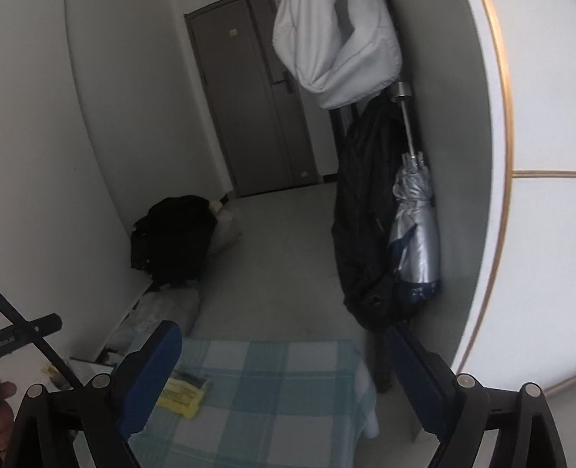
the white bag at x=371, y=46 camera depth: 10.8 in.
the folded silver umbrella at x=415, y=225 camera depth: 13.7 in.
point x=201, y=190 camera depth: 86.1 in.
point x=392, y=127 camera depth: 14.6 in.
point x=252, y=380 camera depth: 14.0 in.
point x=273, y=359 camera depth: 15.1 in.
